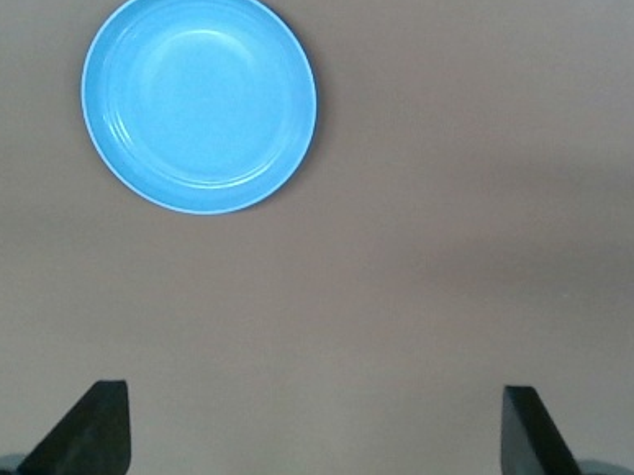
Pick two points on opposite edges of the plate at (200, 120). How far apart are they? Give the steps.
Physical size ≈ 20.0 cm
Edge pixels: (82, 98), (317, 98)
Size in the image = 317 - 82 = 235 px
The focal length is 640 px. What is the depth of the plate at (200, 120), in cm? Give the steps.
Distance from the camera = focal length × physical size / size in the image = 640 × 20.0 / 235 = 54.5 cm
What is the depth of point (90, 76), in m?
0.535
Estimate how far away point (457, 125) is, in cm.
56.5
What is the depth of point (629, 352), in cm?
61.9
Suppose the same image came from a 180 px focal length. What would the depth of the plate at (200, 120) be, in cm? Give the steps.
Distance from the camera = focal length × physical size / size in the image = 180 × 20.0 / 235 = 15.3 cm
